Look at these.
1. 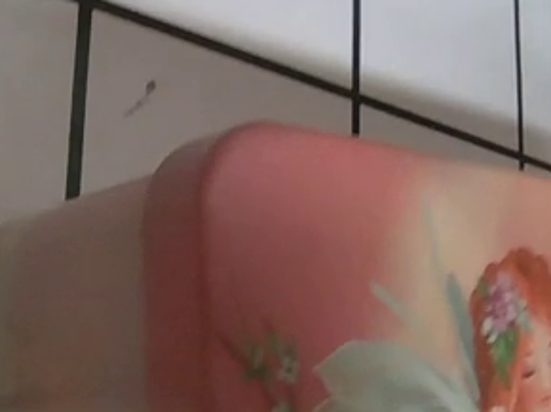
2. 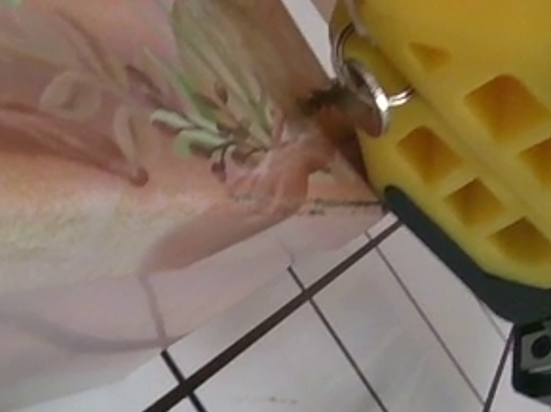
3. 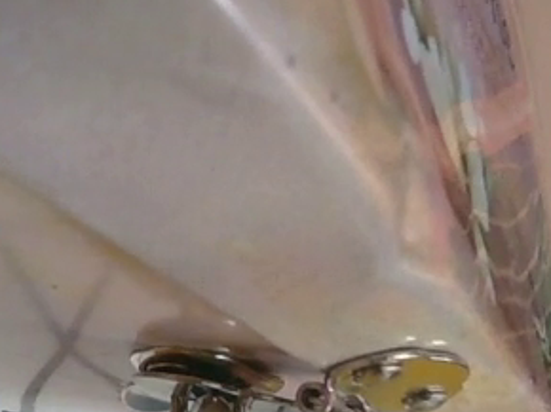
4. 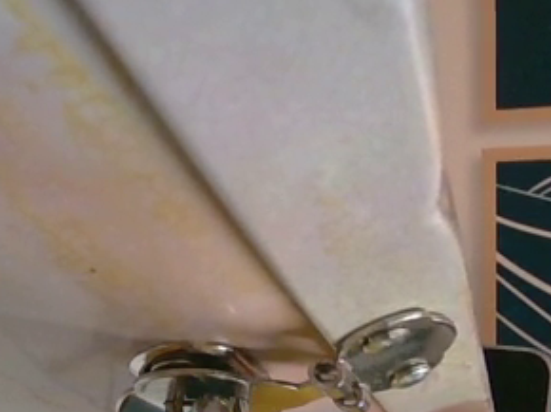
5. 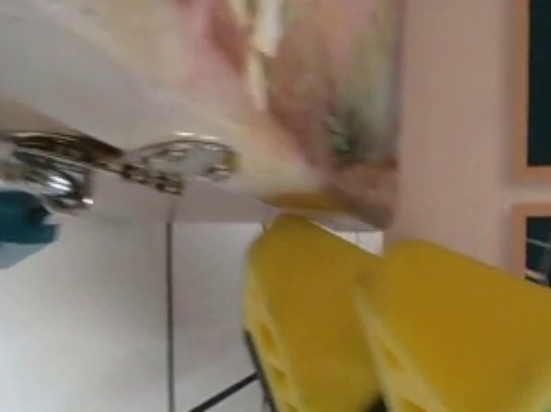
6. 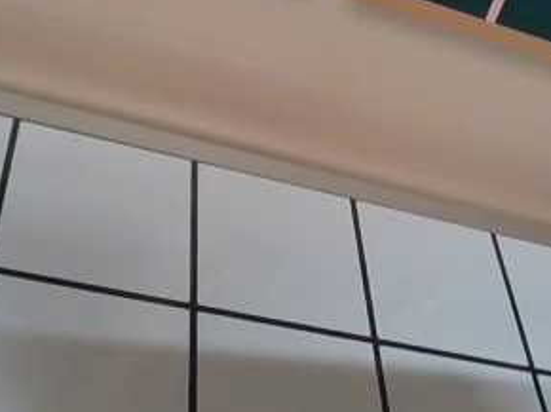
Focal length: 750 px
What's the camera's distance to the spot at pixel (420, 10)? I'd say 408 mm.
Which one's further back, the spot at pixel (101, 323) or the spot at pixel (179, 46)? Looks like the spot at pixel (179, 46).
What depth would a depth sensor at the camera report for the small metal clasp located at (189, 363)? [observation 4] 81 mm or so.
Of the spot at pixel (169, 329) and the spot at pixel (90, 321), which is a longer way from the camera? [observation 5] The spot at pixel (169, 329) is further away.
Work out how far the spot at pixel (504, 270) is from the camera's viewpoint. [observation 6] 472 mm from the camera.
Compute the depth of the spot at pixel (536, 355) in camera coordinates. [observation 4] It's about 198 mm away.
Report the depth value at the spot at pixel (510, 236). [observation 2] I'd say 143 mm.
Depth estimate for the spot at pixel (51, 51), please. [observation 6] That's 407 mm.
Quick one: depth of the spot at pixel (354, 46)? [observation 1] 256 mm or so.
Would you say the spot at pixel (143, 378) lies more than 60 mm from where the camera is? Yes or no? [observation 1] Yes
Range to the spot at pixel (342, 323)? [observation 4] 80 mm.
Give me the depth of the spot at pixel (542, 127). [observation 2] 120 mm, roughly.
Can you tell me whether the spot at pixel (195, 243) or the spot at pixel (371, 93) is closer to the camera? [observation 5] It looks like the spot at pixel (371, 93) is nearer.
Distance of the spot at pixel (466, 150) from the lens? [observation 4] Somewhere near 644 mm.
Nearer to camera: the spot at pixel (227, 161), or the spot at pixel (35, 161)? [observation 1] Should be the spot at pixel (227, 161).
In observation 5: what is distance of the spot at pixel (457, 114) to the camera I'd estimate 673 mm.
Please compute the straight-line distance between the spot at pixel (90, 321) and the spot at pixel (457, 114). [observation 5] Close to 511 mm.
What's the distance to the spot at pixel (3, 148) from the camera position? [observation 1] It's about 165 mm away.
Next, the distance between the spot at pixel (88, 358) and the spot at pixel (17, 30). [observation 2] Estimated: 78 mm.
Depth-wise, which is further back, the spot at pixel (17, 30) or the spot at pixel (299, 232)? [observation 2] I think the spot at pixel (299, 232).
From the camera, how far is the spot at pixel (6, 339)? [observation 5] Roughly 184 mm from the viewpoint.
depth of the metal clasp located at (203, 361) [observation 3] It's 82 mm away.
